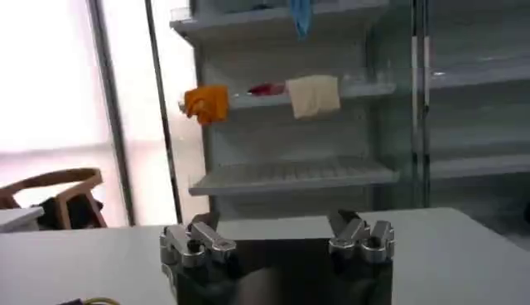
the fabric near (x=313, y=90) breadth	19.2 centimeters.
